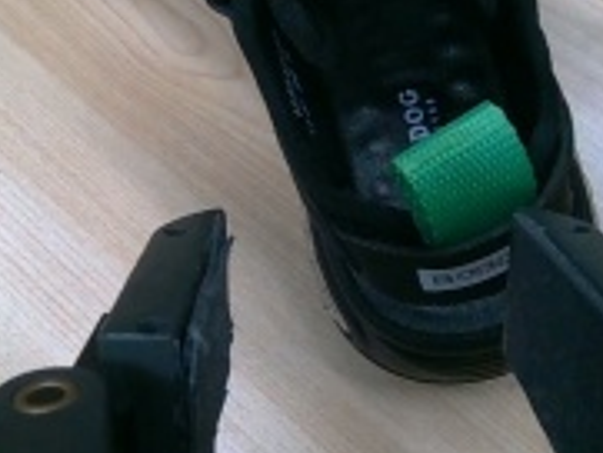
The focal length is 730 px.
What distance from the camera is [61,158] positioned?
21.6 cm

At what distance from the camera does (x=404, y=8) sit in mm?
190

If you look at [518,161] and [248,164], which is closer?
[518,161]

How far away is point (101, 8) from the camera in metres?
0.223

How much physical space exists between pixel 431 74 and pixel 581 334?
0.382 ft

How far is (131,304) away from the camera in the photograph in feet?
0.256

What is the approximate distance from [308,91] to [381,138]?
0.076 ft

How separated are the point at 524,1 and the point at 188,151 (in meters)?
0.107

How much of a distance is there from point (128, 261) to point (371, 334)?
0.256ft

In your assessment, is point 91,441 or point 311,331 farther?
point 311,331

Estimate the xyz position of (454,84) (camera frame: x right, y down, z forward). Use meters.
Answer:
(0.039, -0.036, 0.182)

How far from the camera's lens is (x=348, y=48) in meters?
0.188

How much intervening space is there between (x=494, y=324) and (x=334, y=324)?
6.1cm

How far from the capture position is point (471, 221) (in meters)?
0.116

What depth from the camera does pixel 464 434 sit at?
0.196 meters

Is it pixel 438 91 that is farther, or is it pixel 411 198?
pixel 438 91

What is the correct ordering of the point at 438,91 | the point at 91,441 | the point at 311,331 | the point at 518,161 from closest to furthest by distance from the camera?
the point at 91,441
the point at 518,161
the point at 438,91
the point at 311,331

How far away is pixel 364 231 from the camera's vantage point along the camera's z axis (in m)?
0.126

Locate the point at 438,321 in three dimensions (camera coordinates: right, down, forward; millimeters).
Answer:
(27, 19, 145)

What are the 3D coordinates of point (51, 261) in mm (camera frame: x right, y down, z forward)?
(-72, 10, 211)

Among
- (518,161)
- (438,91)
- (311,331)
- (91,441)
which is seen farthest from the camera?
(311,331)

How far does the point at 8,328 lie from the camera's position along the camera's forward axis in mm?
208

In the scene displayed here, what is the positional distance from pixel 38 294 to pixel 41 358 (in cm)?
1.8
